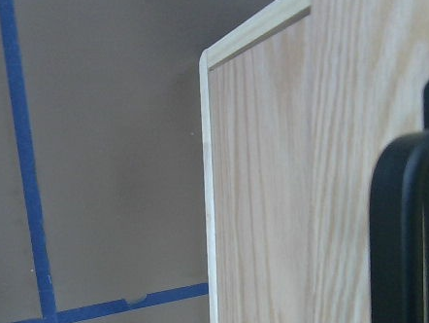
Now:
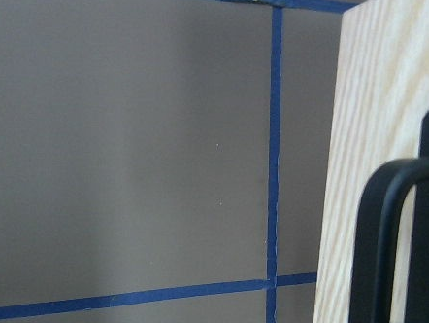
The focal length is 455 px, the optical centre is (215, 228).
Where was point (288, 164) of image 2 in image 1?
[50, 169]
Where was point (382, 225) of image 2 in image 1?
moved
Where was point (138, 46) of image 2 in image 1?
out of view
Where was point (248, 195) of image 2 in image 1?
out of view
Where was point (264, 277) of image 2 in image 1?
[37, 316]
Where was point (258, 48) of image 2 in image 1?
out of view
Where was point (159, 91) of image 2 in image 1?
out of view
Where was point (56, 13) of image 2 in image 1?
out of view
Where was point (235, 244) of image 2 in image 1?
out of view
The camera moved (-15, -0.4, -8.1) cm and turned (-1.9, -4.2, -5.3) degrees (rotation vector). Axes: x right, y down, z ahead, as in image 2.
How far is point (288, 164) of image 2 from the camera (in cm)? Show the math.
In image 1: (50, 169)
Lens distortion: small
With the camera's turn undone = (50, 169) rotated by (1.9, 4.2, 5.3) degrees = (93, 142)
Parallax in x = 93 - 288 = -195 px
Pixels from centre = 93 - 215 = -122 px
Depth = (focal length * move right - pixels from centre * move ahead) / parallax = (455 * (-15) - (-122) * (-8.1)) / (-195) = (-6825 - 988.2) / (-195) = -7813.2 / (-195) = 40.1 cm
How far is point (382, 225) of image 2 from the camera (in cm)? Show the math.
In image 1: it moved, so can't triangulate
Depth by eye: about 13.5 cm
